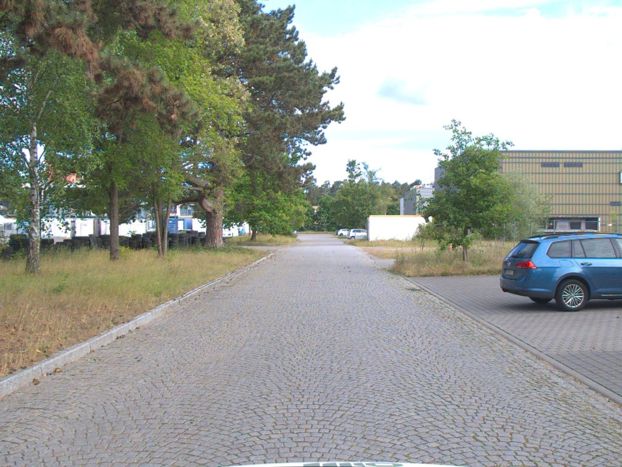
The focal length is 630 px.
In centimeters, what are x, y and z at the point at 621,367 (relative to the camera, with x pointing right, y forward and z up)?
(376, 755, -154)

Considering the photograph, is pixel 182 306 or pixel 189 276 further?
pixel 189 276

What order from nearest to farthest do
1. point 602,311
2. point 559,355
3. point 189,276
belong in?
1. point 559,355
2. point 602,311
3. point 189,276

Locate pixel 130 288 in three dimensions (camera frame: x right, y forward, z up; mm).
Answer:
(-3610, 12618, -1043)

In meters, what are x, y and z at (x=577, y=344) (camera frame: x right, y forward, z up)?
(3.90, 9.13, -1.54)

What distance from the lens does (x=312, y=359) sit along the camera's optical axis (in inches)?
295

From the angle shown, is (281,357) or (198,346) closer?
(281,357)

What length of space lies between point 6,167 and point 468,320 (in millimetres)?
11746

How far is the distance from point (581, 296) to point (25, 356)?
10.2 metres

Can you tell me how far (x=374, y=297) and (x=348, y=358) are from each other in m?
7.38

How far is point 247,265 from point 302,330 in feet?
57.0

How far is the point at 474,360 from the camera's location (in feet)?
25.4

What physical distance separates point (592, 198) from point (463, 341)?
73024mm

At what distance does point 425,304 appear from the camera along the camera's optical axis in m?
13.7

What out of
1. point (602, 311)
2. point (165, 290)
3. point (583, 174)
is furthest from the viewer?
point (583, 174)

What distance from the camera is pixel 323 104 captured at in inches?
1255

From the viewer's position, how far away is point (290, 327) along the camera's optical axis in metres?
10.00

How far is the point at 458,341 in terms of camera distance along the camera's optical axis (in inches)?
358

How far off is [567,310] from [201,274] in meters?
10.4

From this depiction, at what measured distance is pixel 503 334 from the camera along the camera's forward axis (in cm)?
1028

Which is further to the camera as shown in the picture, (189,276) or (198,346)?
(189,276)

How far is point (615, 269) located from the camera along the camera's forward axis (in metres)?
12.5

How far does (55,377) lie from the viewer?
703 centimetres
